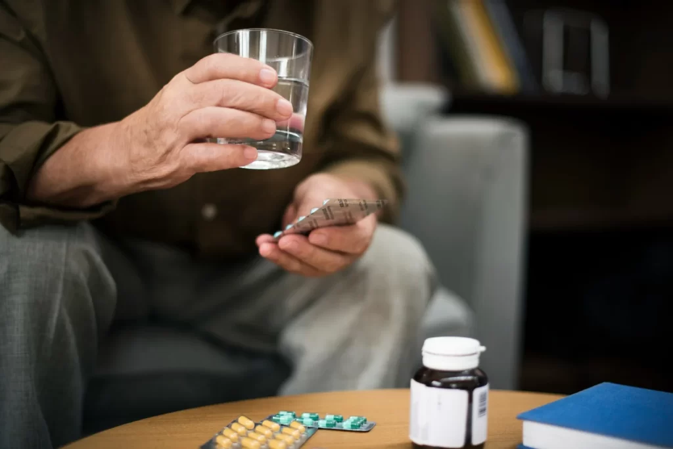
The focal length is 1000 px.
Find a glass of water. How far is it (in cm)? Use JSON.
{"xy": [288, 86], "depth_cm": 69.5}
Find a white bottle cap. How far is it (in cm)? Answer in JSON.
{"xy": [451, 354], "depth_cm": 58.6}
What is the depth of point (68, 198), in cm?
78.1
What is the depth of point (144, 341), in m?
0.926
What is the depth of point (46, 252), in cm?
74.4
